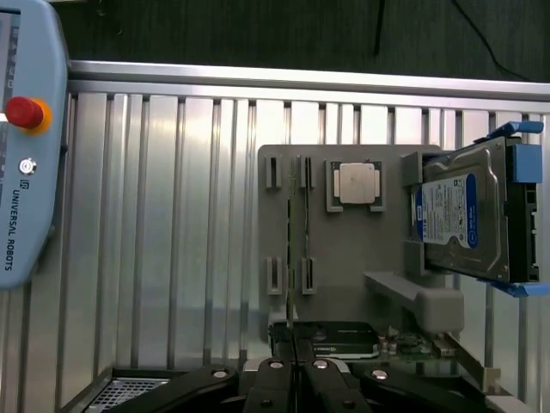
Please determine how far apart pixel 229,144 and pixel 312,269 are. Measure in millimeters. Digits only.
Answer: 165
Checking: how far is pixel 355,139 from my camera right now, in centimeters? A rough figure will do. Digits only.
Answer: 39
